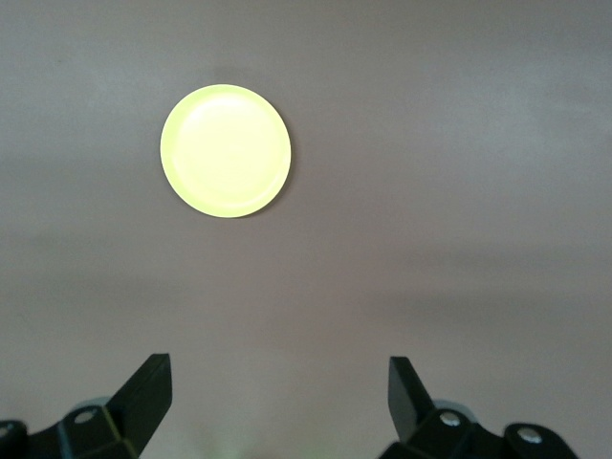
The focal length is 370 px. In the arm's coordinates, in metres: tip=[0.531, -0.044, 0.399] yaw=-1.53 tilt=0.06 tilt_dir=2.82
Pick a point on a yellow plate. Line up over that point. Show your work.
Yellow plate: pixel (226, 147)
Going straight down, the gripper lands at: (304, 225)
Gap right in the image ~ -0.110 m
Gap up in the image ~ 0.116 m
Image right, in the arm's axes = (cos(yaw), sin(yaw)) = (cos(-1.53), sin(-1.53)) = (0.041, -0.999)
Image up, in the arm's axes = (-sin(yaw), cos(yaw)) = (0.999, 0.041)
Move = gap right * image right + gap up * image up = -0.110 * (0.041, -0.999) + 0.116 * (0.999, 0.041) = (0.111, 0.115) m
Goal = tip + move = (0.531, -0.044) + (0.111, 0.115) = (0.642, 0.071) m
Length of the move = sqrt(0.111**2 + 0.115**2) = 0.160 m
Lined up before moving (within 0.02 m)? 0.160 >= 0.02, so no
